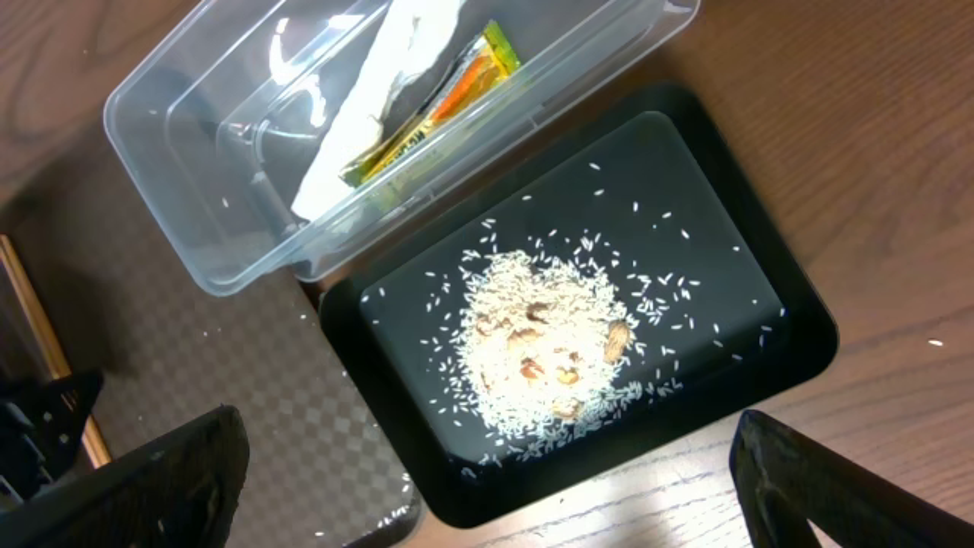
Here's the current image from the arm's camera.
The span of the black tray at <647, 154> from edge to edge is 0.199 meters.
Measured end to end, the black tray at <647, 154> is approximately 0.283 meters.
Measured from the camera, the black tray at <647, 154> is 0.306 meters away.
